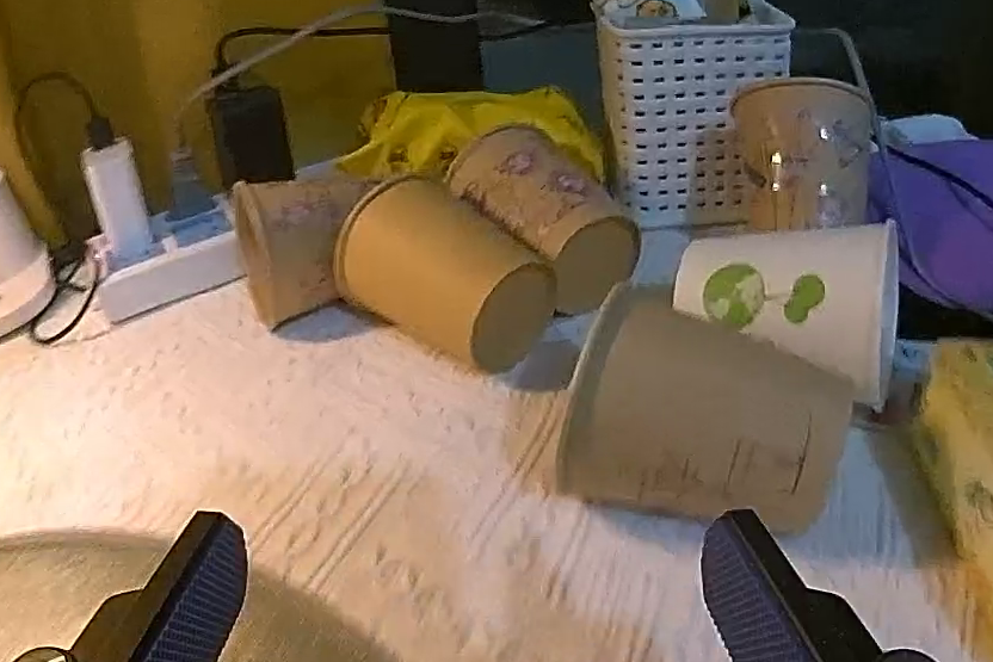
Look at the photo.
If the image is read out row by row starting from the top, is the brown paper cup located at (420,259) reached after the plain tan paper cup located at (685,415)?
=> no
Reading the objects left to right like words in a sentence, does the brown paper cup located at (420,259) come before or after the plain tan paper cup located at (685,415)?
=> before
If I want a cropped picture showing the brown paper cup located at (420,259) without the plain tan paper cup located at (685,415), should I cut from the right or left side?
=> right
